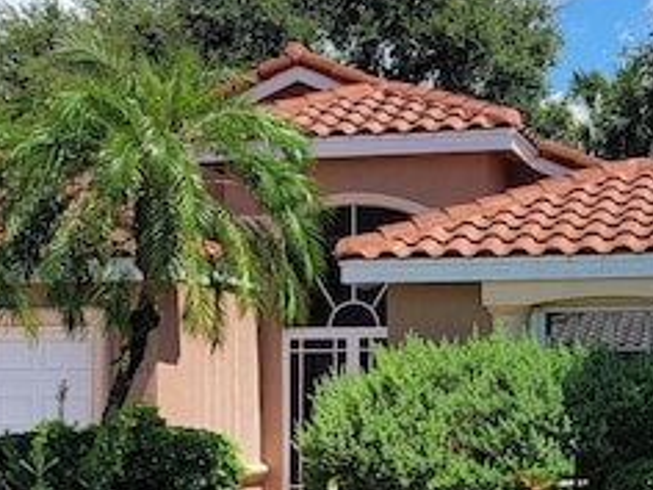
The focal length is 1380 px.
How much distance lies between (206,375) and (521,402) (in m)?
4.51

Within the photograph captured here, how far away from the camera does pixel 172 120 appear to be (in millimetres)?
9949

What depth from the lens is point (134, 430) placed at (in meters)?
10.5

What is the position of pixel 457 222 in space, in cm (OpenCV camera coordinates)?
(126, -21, 1321)

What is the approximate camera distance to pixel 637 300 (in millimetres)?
12298

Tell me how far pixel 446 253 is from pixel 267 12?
21.3 m

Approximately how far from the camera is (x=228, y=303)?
14326 millimetres

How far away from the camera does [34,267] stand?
10131 millimetres

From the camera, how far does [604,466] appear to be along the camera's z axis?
34.8 feet

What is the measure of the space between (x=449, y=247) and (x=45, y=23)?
79.7 ft

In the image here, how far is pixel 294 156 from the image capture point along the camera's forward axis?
10.5 metres

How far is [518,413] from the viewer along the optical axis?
34.1ft

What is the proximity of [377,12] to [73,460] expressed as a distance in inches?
990

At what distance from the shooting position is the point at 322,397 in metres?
10.7

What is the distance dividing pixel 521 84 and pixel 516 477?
2479 cm

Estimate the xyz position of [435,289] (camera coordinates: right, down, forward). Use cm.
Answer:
(104, 42, 1302)

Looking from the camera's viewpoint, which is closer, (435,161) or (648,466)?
(648,466)

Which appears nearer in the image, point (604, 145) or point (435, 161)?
point (435, 161)

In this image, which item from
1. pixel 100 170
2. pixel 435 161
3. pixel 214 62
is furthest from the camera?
pixel 214 62

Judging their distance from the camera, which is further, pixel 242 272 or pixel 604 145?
pixel 604 145

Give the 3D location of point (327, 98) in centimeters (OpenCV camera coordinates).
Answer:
(2, -169, 1609)

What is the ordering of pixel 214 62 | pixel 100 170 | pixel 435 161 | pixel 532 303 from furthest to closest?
1. pixel 214 62
2. pixel 435 161
3. pixel 532 303
4. pixel 100 170

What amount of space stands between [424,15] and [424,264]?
22.1 meters
